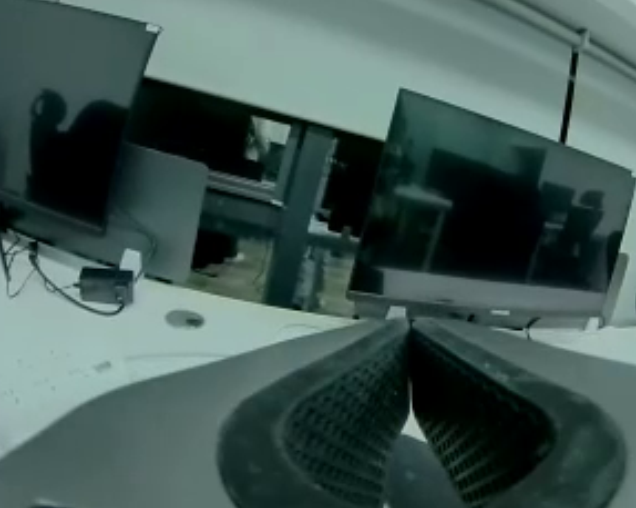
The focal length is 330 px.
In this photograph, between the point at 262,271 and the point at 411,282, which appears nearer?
the point at 411,282

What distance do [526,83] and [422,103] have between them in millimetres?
706

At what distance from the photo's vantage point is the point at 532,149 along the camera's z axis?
0.498 metres

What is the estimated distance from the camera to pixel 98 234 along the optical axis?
546 mm

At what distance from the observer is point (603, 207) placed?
54.4 cm

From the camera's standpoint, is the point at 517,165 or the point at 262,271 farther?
the point at 262,271

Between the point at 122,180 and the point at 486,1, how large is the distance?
3.663 ft

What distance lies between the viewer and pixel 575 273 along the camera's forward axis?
584mm

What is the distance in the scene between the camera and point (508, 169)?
507 millimetres

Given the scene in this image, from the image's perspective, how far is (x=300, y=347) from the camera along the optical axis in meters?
0.102

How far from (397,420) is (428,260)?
467 millimetres

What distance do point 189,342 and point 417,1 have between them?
102.2 cm

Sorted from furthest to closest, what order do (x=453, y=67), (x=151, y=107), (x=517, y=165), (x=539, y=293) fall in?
(x=151, y=107) > (x=453, y=67) > (x=539, y=293) > (x=517, y=165)

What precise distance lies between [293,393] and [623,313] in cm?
169.2

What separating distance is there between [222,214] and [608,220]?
99.7 centimetres

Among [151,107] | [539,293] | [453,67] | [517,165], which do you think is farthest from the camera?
[151,107]

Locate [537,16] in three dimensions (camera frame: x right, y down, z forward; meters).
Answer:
(0.705, -0.760, 0.749)

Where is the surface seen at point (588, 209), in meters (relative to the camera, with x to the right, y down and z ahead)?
(0.547, -0.062, 0.542)

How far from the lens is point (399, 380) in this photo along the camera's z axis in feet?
0.359

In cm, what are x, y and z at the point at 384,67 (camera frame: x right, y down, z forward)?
(17.3, -52.0, 82.6)

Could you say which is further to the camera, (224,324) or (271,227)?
(271,227)

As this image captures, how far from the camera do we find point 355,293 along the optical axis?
0.562 metres

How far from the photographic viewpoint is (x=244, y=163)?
3.192 ft
